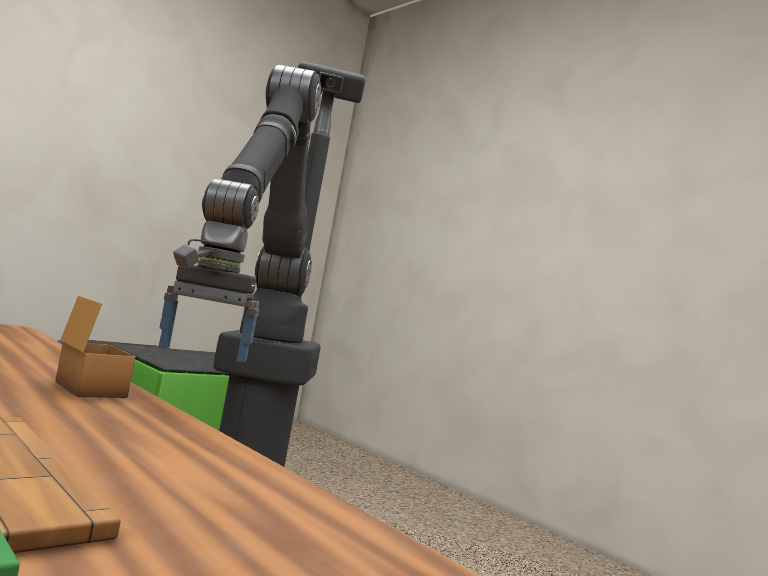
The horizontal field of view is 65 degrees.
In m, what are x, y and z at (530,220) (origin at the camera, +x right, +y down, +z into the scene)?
(0.831, -0.383, 3.408)

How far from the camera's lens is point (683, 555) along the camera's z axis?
2.605 metres

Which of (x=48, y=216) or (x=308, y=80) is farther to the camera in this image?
(x=48, y=216)

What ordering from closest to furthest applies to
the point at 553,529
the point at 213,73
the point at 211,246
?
the point at 211,246 < the point at 553,529 < the point at 213,73

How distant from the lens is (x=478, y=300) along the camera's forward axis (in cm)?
358.2

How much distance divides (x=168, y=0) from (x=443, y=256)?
2263 mm

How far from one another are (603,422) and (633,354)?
1.197 ft

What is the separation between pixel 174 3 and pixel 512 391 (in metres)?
3.028

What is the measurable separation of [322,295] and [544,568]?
2641 mm

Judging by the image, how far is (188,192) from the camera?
3.787 m

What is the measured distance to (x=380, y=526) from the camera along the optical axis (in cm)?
53.3

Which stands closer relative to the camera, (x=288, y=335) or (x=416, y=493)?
(x=288, y=335)

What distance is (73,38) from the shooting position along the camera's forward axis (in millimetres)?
3252

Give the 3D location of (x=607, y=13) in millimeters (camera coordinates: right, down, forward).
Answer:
(1213, -1489, 3259)

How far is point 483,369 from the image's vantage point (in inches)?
137.14

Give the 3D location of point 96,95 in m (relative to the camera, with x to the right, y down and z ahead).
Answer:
(-1.609, -1.077, 3.360)

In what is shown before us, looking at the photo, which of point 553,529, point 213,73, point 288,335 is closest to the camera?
point 288,335

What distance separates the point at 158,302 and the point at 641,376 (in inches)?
109.53

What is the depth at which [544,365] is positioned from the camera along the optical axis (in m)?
3.211

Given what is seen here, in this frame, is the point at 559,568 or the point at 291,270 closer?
the point at 291,270

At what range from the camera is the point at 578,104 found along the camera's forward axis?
3301mm

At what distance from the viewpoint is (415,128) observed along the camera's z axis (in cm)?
418.4

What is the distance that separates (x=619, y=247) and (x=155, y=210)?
2.664 m
